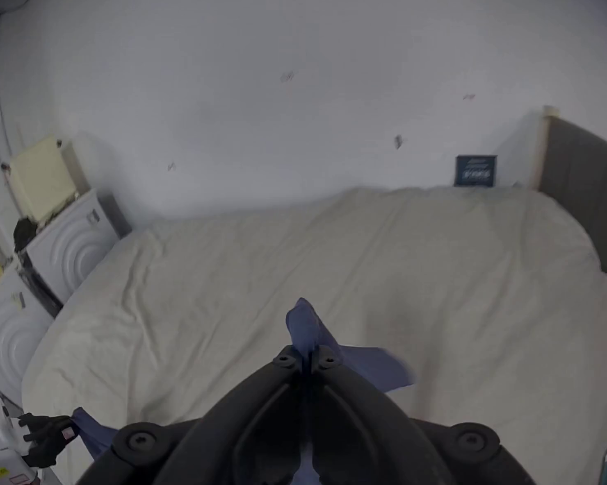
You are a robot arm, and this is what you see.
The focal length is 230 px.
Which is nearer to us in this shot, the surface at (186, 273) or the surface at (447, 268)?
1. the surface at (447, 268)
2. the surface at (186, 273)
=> 1
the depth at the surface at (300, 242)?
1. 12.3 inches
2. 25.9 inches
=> 2
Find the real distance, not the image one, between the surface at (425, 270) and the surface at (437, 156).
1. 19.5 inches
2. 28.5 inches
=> 1
